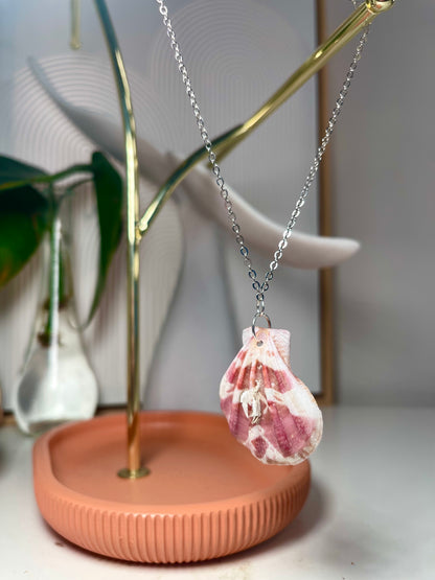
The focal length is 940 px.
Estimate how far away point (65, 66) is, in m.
0.571
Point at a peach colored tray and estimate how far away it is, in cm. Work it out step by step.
Position in the image: (169, 497)
Opposite edges: (36, 479), (303, 500)
Apparent size = √((303 − 36)² + (500 − 479)²) = 268 px
Physical size ≈ 11.4 cm
Depth = focal length × physical size / apparent size = 940 × 11.4 / 268 = 40.0 cm
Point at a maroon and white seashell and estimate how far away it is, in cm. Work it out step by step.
Position in the image: (270, 400)
Opposite edges: (247, 328), (290, 464)
Apparent size = √((290 − 247)² + (464 − 328)²) = 143 px
Physical size ≈ 5.2 cm
Depth = focal length × physical size / apparent size = 940 × 5.2 / 143 = 34.2 cm
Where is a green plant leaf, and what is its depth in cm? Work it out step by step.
Position in the image: (106, 218)
Opposite edges: (87, 323), (106, 158)
Apparent size = √((106 − 87)² + (323 − 158)²) = 166 px
Physical size ≈ 9.9 cm
Depth = focal length × physical size / apparent size = 940 × 9.9 / 166 = 56.1 cm
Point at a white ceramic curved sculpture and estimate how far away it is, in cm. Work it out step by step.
Position in the image: (205, 191)
Opposite edges: (29, 63), (337, 263)
Apparent size = √((337 − 29)² + (263 − 63)²) = 367 px
Physical size ≈ 20.1 cm
Depth = focal length × physical size / apparent size = 940 × 20.1 / 367 = 51.5 cm
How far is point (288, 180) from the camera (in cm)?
60.3
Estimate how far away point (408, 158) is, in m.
0.600
